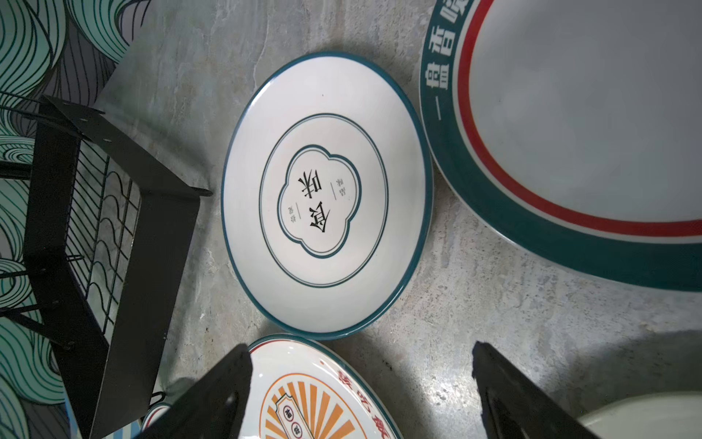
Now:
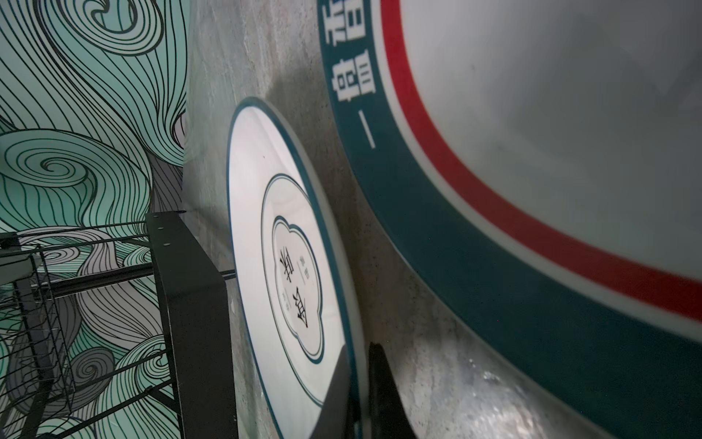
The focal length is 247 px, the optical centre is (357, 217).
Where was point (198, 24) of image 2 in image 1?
out of view
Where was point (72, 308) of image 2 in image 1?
out of view
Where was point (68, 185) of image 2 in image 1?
out of view
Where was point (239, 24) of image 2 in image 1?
out of view
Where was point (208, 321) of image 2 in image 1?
[175, 231]
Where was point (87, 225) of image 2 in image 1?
out of view
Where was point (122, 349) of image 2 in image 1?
out of view
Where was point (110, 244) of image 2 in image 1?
out of view
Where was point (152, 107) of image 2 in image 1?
out of view
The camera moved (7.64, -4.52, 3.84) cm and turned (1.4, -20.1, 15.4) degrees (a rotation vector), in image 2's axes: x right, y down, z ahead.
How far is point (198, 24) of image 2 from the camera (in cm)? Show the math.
Same point in image 1: out of view, so can't triangulate
Depth by eye ~ 30.5 cm
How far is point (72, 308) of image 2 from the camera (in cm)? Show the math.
Same point in image 1: out of view, so can't triangulate
Depth by eye ~ 66.4 cm
